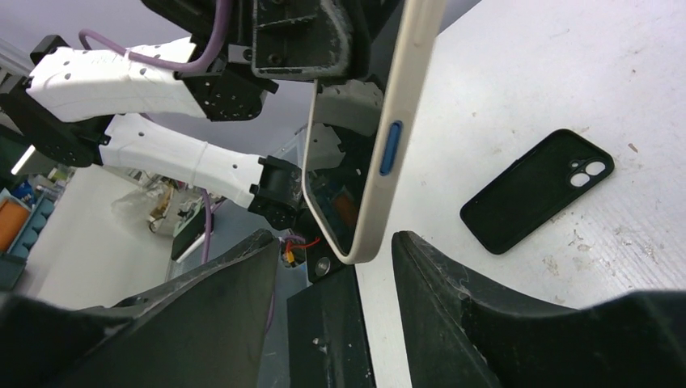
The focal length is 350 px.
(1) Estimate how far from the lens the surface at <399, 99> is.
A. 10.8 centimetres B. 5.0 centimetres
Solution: A.
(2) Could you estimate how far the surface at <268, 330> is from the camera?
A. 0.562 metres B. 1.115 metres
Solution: A.
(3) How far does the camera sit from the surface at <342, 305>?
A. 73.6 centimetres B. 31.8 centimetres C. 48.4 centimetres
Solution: C.
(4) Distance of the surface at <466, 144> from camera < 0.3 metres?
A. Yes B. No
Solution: B.
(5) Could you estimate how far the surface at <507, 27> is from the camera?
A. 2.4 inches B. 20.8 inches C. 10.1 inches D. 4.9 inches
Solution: B.
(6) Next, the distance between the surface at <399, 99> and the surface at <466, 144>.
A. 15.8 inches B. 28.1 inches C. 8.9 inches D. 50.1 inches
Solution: A.
